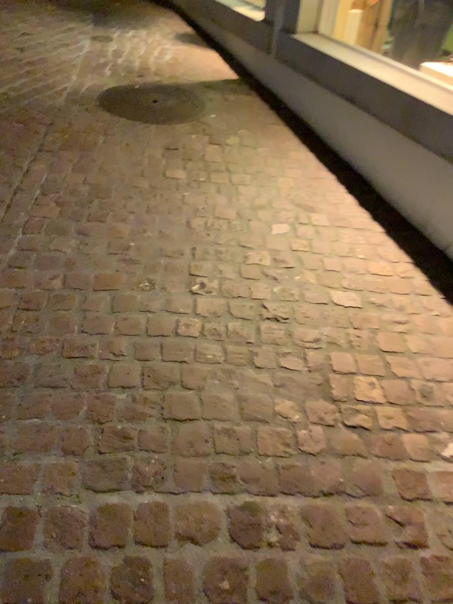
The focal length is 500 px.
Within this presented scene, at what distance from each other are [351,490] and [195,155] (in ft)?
6.42

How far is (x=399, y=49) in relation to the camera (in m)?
3.06

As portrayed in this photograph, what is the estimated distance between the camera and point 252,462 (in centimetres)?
134

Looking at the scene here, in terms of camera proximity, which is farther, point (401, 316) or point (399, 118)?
point (399, 118)

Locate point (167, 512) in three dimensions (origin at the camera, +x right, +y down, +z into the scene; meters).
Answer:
(-0.14, 0.53, 1.21)

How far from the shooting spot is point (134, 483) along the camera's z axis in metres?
1.26

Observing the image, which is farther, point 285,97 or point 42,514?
point 285,97

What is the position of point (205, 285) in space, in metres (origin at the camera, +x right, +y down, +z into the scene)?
(-0.08, -0.04, 1.89)

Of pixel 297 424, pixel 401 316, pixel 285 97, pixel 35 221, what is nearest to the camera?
pixel 297 424

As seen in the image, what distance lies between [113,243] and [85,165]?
0.70 m

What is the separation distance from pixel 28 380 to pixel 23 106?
211cm

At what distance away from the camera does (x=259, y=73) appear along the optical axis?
3592 millimetres

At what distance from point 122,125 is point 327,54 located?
1.26 metres

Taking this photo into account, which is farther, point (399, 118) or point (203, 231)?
point (399, 118)

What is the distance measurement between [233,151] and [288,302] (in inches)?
49.8

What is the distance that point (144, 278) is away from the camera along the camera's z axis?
1.89 metres

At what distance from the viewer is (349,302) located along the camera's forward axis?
1935mm

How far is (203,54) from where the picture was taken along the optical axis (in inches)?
163

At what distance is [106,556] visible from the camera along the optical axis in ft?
3.65

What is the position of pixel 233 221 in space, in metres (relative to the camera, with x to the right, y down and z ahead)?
(0.04, -0.33, 2.26)

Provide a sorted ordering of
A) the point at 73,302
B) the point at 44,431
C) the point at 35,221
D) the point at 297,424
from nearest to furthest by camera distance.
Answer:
the point at 44,431 < the point at 297,424 < the point at 73,302 < the point at 35,221

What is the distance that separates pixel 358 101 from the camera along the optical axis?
258cm

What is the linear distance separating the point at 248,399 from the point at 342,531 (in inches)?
17.6
